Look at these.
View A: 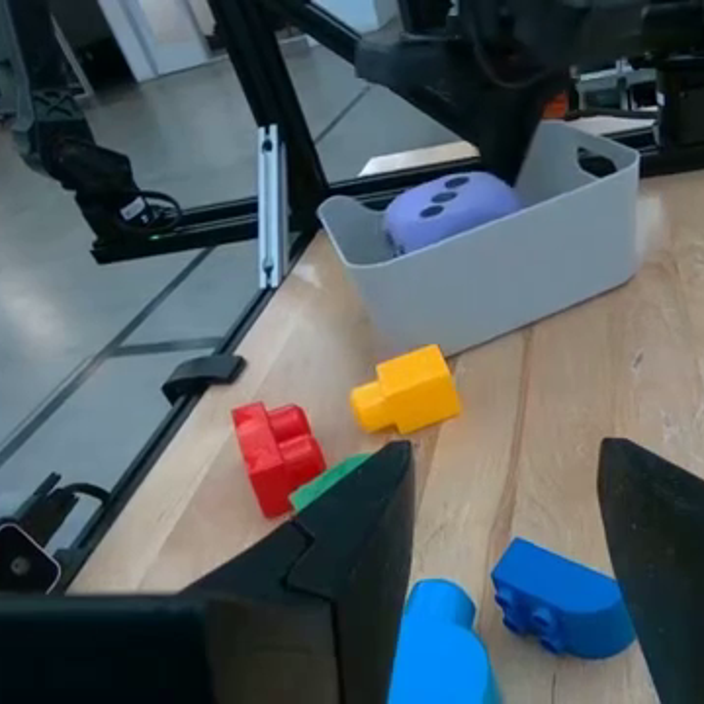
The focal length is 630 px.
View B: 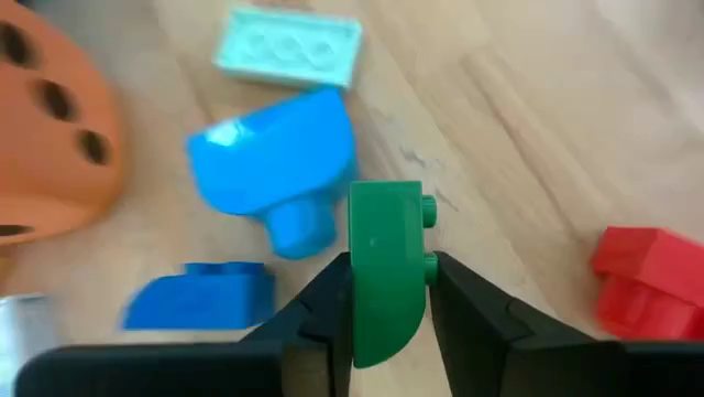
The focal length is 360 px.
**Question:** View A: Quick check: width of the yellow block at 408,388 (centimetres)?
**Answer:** 4.1 cm

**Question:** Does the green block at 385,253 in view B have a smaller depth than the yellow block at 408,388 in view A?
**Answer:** yes

